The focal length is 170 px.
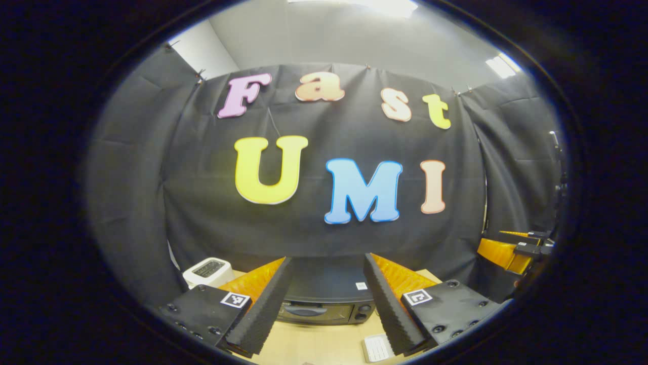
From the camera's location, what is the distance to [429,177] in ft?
2.465

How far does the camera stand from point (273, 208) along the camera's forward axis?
2.291 feet

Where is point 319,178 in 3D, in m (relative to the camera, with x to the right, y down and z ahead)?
(-0.023, -0.039, 0.723)

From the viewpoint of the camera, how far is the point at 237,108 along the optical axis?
0.712 m

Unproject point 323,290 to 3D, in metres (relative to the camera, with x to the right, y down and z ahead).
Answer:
(-0.003, 0.339, 0.373)

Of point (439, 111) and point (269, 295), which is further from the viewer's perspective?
point (439, 111)

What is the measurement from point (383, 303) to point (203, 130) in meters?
1.047

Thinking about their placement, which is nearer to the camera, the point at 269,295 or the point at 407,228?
the point at 269,295

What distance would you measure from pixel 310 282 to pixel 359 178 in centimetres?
53.2

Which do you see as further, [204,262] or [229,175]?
[229,175]

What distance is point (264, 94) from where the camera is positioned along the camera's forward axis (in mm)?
718

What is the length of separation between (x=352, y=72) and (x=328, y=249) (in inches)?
43.82

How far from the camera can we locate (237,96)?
0.710 meters

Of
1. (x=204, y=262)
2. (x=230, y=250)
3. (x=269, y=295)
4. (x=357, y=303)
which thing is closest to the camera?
(x=269, y=295)

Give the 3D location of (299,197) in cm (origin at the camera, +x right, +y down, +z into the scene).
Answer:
(-11.0, 5.9, 71.1)

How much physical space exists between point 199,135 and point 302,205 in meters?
0.748

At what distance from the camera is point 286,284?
0.117 m

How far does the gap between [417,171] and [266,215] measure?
79.7 cm

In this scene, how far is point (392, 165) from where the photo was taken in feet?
2.433

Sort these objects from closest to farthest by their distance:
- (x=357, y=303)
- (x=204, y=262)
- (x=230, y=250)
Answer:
(x=357, y=303) < (x=204, y=262) < (x=230, y=250)

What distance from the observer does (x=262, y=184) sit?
704 millimetres

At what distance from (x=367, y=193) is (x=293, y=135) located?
0.468 m

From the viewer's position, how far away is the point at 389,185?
2.422 feet
